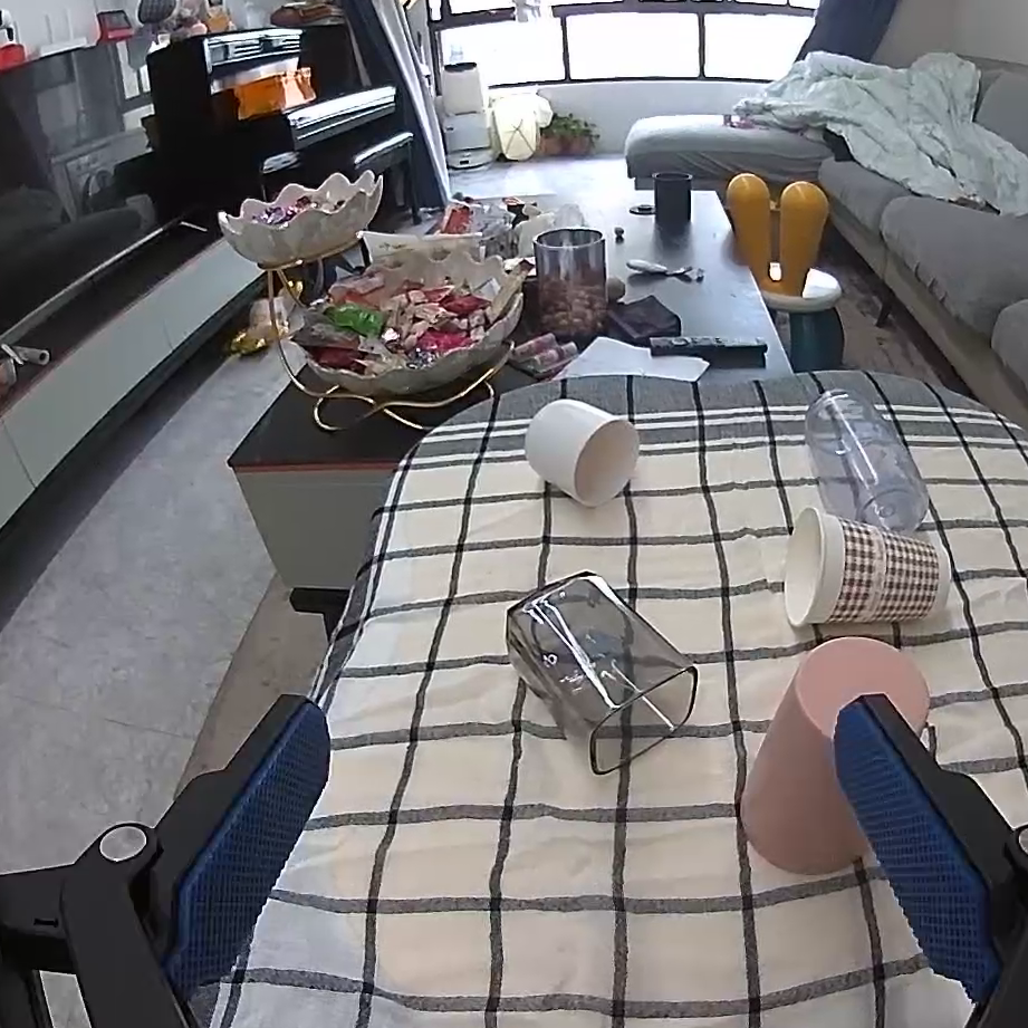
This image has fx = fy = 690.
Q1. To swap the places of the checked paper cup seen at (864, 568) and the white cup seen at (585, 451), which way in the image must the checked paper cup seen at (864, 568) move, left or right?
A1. Left

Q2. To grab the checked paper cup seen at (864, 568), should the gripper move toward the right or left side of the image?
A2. Right

